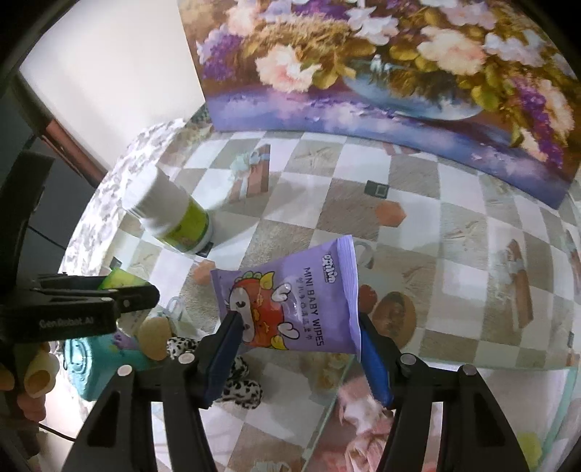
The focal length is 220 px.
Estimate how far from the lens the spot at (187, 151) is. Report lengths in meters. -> 0.329 m
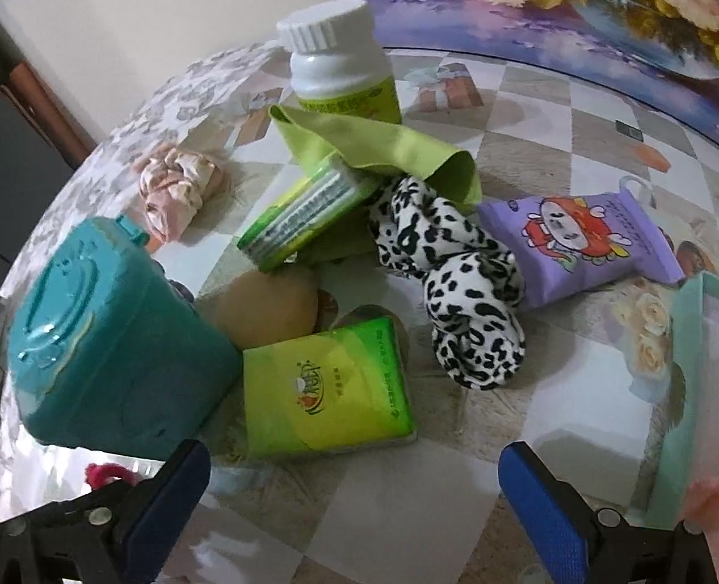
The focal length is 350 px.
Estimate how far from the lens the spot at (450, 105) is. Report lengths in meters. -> 0.236 m
